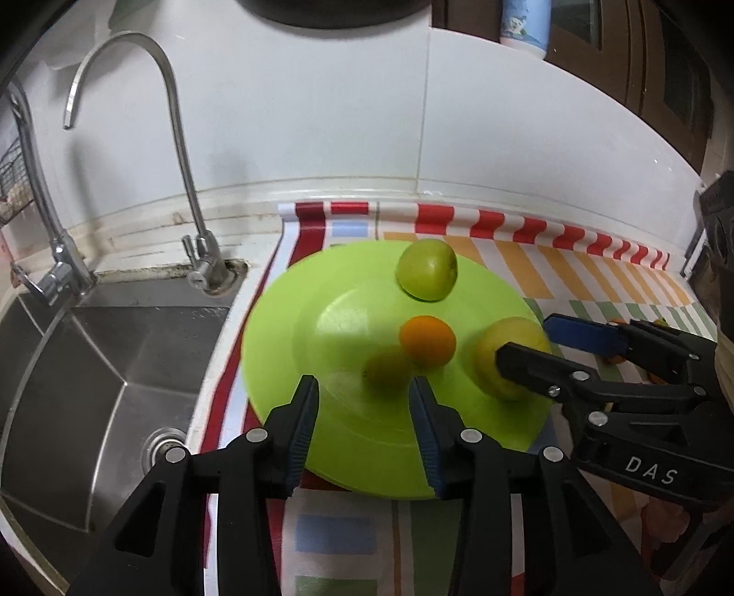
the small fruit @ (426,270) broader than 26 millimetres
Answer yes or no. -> yes
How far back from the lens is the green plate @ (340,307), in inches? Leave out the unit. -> 8.7
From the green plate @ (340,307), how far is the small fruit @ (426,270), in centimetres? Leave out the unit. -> 7.3
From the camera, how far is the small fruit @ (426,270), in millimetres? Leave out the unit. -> 202
